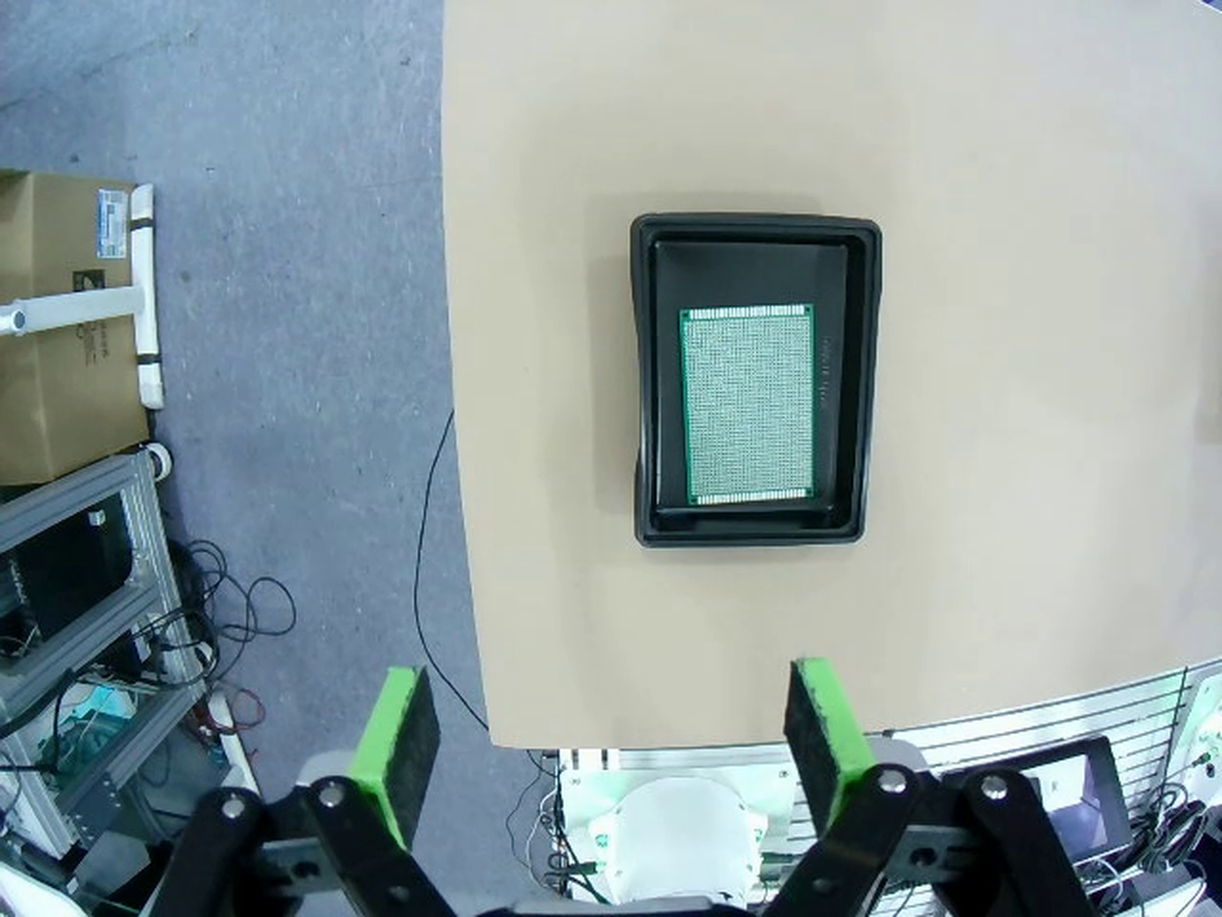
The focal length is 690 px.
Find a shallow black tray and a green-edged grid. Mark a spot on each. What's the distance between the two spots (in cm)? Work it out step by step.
Shallow black tray: at (694, 258), depth ~ 38.1 cm
Green-edged grid: at (749, 354), depth ~ 39.7 cm
Gap across the image ~ 6.3 cm
Depth gap = 39.7 - 38.1 = 1.6 cm
Distance = sqrt(gap across the image**2 + depth gap**2) = sqrt(6.3**2 + 1.6**2) = 6.5 cm
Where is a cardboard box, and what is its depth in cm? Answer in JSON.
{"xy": [69, 400], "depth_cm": 103.2}
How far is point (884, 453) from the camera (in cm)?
41.5
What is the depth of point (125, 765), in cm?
102.0
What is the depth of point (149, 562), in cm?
122.7
